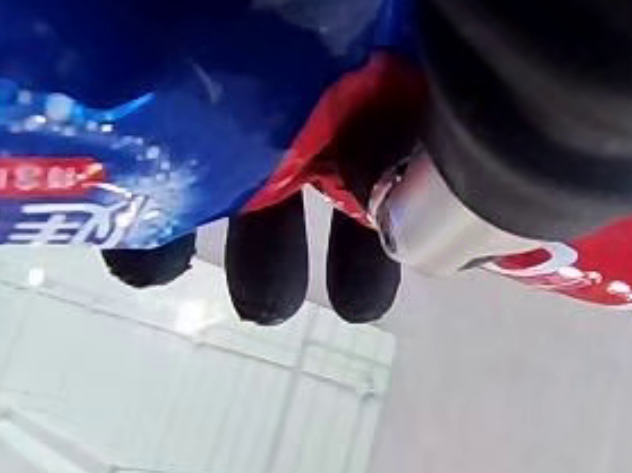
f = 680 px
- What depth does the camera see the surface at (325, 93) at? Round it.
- About 9cm
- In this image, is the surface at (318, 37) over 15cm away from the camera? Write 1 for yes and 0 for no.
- 0
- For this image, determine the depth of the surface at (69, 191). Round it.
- About 9cm
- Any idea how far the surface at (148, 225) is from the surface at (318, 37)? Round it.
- About 3cm
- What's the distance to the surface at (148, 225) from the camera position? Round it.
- About 9cm
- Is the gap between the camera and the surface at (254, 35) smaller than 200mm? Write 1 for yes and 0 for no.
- 1
